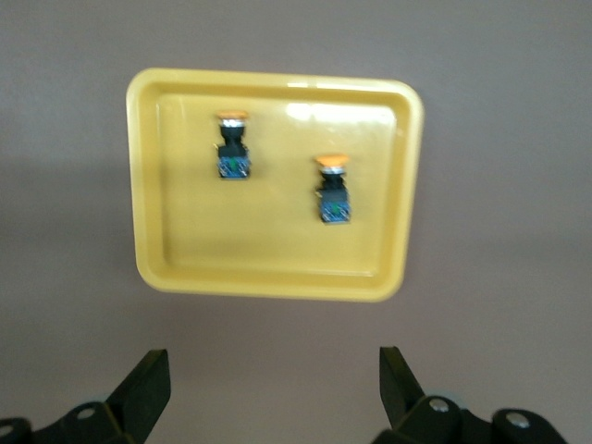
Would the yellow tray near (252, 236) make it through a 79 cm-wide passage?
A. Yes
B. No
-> A
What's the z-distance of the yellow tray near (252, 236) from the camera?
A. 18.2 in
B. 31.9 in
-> A
